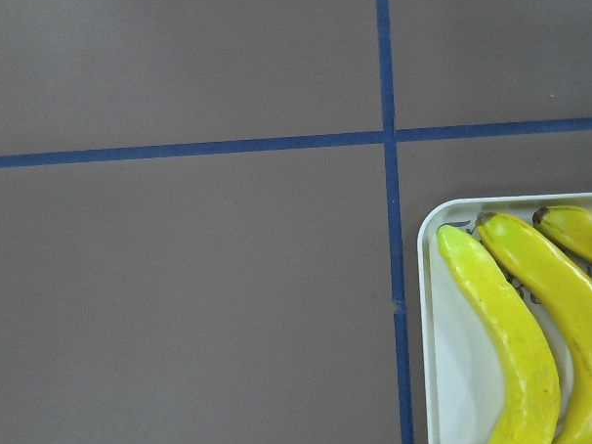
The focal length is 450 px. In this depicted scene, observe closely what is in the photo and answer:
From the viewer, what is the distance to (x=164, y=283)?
14.91 inches

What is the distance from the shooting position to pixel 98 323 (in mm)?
382

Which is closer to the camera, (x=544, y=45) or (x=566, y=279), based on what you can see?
(x=566, y=279)

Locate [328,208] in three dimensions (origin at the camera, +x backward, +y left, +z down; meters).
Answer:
(-0.371, -0.027, -0.011)

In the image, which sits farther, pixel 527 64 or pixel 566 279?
pixel 527 64

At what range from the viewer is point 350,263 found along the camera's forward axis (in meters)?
0.369

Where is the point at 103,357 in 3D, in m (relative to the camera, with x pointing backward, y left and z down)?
(-0.381, 0.163, 0.114)

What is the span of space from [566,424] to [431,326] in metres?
0.116

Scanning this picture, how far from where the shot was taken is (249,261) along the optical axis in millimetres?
375

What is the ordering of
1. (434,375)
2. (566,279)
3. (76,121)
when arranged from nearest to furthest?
(566,279) → (434,375) → (76,121)

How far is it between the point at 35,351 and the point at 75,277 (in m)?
0.073

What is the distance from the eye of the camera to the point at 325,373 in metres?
0.369

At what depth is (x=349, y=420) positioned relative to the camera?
0.368 meters

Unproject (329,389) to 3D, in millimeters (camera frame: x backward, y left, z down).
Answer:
(-369, -27, 136)

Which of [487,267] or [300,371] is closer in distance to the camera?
[487,267]

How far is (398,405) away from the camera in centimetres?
36.5

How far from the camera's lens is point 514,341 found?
32.9 centimetres

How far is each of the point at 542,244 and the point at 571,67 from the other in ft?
0.485

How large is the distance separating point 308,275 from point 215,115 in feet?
0.502

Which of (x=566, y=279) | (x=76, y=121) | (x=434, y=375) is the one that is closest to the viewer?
(x=566, y=279)

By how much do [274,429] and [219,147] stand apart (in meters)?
0.237

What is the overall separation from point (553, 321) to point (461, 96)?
0.188 metres

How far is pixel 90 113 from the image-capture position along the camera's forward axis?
38.4 centimetres
